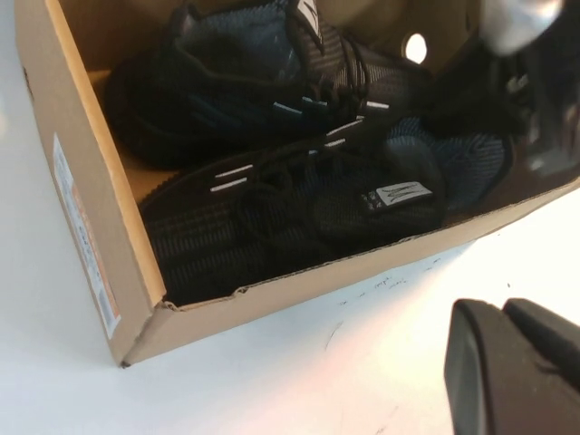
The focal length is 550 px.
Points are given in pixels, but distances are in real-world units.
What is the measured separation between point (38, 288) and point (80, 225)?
0.060 m

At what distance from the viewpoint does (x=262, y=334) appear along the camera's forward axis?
1.245 feet

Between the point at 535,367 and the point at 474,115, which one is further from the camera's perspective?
the point at 474,115

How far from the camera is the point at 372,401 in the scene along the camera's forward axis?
39.0 centimetres

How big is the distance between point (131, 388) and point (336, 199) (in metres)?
0.169

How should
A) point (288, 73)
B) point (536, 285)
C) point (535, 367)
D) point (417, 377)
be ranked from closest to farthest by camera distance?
point (535, 367)
point (288, 73)
point (417, 377)
point (536, 285)

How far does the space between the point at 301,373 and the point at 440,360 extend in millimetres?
120

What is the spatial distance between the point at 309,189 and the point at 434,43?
0.206m

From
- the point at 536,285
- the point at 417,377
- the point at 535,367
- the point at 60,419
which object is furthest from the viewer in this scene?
the point at 536,285

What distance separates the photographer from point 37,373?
31.8cm

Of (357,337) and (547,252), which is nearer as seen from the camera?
(357,337)

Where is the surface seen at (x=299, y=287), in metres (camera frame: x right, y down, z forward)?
(0.007, 0.032, 0.303)

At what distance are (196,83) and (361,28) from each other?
20.0 centimetres

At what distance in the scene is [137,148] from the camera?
0.375 m

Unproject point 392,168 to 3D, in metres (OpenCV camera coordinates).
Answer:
(0.069, -0.040, 0.358)

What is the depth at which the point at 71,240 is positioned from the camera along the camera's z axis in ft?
1.171

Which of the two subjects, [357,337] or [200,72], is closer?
[200,72]

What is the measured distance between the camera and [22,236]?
346mm

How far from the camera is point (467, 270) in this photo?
0.478m

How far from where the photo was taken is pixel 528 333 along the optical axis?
0.310 feet

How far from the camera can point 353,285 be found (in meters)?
0.426

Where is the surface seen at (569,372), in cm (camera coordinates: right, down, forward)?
(4.1, 2.1, 8.0)

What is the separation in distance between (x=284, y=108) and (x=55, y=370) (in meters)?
0.217
